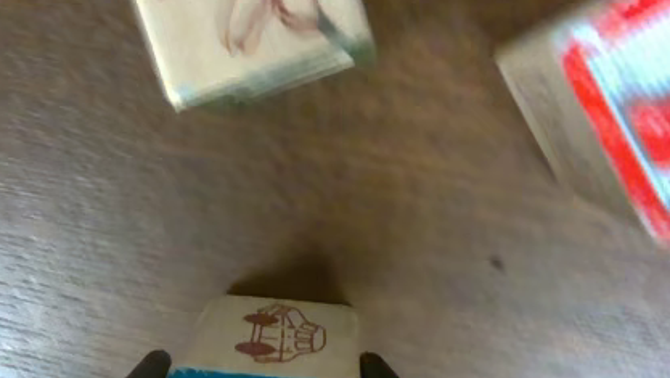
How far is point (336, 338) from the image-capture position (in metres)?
0.091

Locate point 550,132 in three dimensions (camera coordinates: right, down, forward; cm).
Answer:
(3.4, -0.9, 8.9)

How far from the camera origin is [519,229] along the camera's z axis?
0.104 meters

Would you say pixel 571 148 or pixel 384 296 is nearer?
pixel 571 148

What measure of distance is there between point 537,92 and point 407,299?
0.153ft

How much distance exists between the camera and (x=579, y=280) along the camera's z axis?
10.5 centimetres

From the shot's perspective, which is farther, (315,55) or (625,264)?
(625,264)

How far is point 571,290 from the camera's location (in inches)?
4.13

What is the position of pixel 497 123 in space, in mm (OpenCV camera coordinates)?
(29, -12, 101)

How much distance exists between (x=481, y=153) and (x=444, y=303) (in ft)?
0.099

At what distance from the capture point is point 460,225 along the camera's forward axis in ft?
0.343

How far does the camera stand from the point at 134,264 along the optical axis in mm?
111

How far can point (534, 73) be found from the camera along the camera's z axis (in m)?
0.084

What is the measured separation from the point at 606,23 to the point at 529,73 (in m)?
0.019

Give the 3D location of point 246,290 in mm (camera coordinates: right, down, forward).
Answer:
(-19, 22, 110)

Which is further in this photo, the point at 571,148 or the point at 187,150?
the point at 187,150

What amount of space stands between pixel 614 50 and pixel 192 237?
0.081 meters

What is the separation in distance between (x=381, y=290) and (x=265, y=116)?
42mm

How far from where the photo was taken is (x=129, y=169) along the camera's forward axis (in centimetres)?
10.8

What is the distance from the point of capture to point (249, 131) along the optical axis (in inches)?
4.12

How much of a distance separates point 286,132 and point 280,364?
4.6cm
